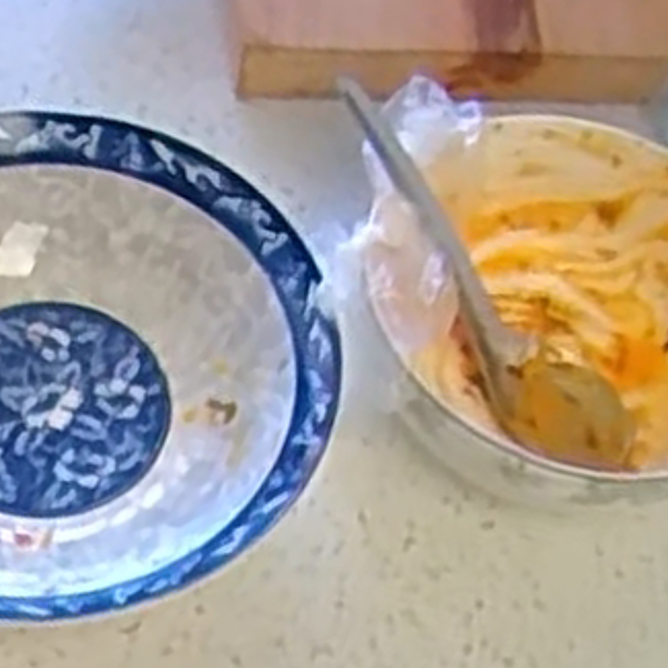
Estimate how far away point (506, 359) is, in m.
0.530
